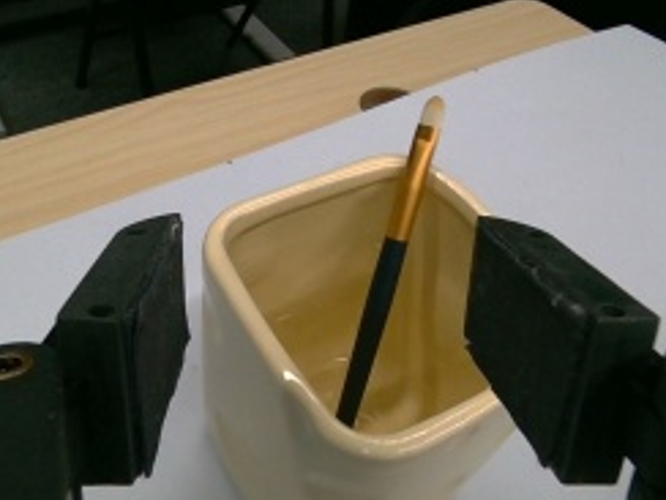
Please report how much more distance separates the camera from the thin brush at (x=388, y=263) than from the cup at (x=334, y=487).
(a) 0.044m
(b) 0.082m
(a) 0.044m
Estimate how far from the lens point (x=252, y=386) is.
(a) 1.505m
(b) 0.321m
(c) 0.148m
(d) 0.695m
(c) 0.148m
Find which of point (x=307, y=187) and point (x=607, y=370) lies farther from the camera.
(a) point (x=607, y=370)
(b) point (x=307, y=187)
(b) point (x=307, y=187)
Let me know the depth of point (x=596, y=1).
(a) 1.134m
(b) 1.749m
(a) 1.134m
